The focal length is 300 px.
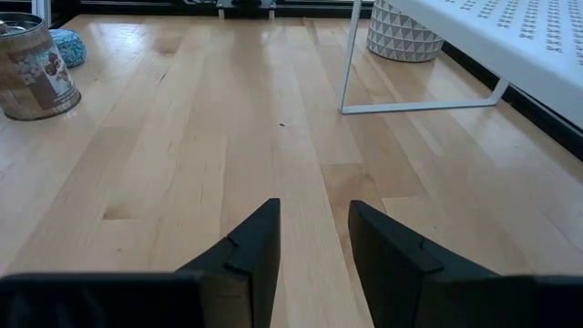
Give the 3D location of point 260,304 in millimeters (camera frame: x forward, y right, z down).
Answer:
(70, -7, 34)

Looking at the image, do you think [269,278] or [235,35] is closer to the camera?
[269,278]

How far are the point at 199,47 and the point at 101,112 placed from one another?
21.6cm

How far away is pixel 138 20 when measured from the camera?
0.59 m

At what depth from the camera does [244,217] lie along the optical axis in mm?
242

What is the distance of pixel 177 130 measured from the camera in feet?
1.07

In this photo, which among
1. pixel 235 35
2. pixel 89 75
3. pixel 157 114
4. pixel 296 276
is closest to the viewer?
pixel 296 276

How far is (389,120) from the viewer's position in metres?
0.36

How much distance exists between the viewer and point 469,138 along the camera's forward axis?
33.9 centimetres

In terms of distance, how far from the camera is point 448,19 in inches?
6.49

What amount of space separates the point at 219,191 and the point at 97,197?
0.335 feet

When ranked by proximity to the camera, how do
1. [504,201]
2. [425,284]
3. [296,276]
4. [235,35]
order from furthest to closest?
1. [235,35]
2. [504,201]
3. [296,276]
4. [425,284]

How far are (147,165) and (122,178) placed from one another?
24 mm

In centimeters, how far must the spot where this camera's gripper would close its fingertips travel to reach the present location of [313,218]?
13.8

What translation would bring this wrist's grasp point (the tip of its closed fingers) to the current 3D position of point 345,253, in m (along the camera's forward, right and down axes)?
(0.112, 0.031, 0.049)

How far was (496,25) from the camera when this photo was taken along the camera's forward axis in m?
0.15

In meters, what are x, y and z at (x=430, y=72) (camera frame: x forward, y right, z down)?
(0.468, 0.223, -0.144)

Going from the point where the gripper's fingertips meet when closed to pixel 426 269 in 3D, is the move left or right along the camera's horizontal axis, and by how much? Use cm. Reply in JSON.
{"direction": "right", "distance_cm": 1.7}

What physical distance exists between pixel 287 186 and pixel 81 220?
168 mm

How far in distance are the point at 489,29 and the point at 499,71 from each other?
0.087 ft

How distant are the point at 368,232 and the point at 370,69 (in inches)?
16.78

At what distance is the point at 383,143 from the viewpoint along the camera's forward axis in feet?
1.06

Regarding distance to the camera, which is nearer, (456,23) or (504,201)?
(456,23)

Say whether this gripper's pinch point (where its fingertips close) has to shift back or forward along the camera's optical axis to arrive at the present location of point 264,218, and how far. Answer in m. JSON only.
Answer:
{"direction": "back", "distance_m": 0.021}

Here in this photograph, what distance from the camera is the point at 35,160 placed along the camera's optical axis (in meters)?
0.28

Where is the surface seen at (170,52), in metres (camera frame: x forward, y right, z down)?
(0.482, -0.194, -0.181)

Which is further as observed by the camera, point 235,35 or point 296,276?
point 235,35
